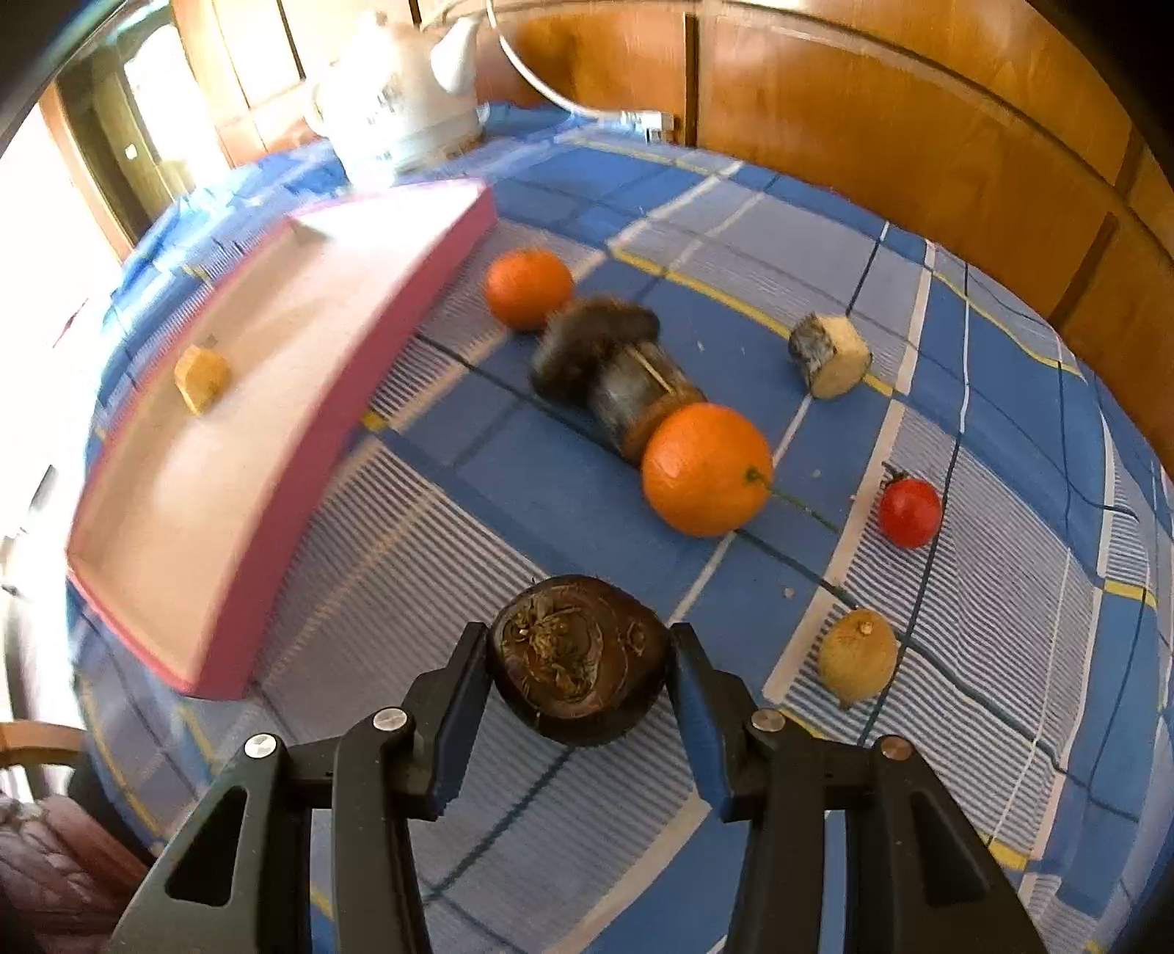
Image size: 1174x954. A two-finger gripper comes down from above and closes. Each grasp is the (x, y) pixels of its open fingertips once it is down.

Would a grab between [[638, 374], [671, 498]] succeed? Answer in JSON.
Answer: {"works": false, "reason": "too_narrow"}

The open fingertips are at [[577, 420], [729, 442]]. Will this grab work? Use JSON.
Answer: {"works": false, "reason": "too_narrow"}

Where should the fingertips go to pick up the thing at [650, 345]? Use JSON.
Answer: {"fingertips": [[587, 508], [703, 380]]}

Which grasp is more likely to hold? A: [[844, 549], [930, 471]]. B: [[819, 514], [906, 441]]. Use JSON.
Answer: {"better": "A", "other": "slips"}

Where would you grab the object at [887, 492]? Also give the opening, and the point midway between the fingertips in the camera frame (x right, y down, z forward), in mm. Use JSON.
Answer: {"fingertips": [[864, 466], [934, 571]], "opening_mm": 50, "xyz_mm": [123, 2, 140]}

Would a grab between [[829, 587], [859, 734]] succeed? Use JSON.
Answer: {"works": true}

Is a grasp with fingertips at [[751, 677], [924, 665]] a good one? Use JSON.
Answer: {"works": true}

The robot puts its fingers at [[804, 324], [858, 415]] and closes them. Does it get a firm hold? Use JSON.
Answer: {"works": true}

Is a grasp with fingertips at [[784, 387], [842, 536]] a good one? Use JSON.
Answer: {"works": false, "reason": "misses"}

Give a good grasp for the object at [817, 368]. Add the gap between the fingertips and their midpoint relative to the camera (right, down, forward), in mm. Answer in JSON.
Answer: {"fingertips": [[794, 317], [855, 426]], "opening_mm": 66, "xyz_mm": [109, -64, 170]}

